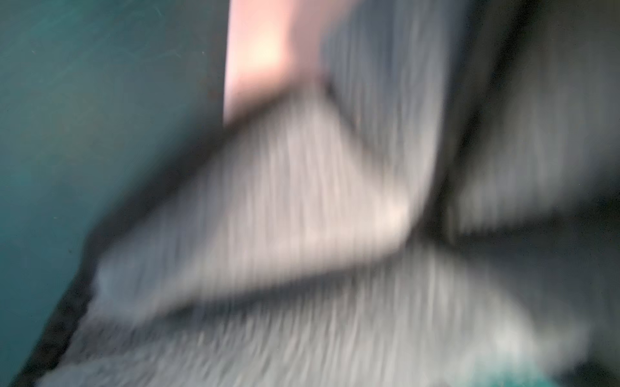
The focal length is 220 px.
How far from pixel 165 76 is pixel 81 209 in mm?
60

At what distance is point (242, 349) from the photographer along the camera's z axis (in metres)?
0.07

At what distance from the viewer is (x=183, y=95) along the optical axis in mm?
92

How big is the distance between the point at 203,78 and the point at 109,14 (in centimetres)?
4.1

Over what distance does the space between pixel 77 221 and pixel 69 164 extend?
0.84 inches

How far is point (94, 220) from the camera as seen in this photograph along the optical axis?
87 mm

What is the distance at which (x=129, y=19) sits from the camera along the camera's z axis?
0.09 meters

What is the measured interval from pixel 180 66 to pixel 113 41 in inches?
1.03

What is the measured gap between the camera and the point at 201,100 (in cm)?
9.4

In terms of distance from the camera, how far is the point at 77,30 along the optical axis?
0.279ft

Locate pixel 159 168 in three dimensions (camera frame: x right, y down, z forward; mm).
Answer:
(-63, -11, 91)

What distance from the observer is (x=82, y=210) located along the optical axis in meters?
0.09

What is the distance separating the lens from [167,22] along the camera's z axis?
0.09 meters

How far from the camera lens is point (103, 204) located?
8.7cm

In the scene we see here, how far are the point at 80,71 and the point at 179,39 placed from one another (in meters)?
0.04

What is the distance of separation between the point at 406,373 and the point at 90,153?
0.14 metres

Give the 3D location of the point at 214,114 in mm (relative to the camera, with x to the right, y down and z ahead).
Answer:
(-41, -33, 95)

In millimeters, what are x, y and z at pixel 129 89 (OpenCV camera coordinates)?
(-73, -41, 89)
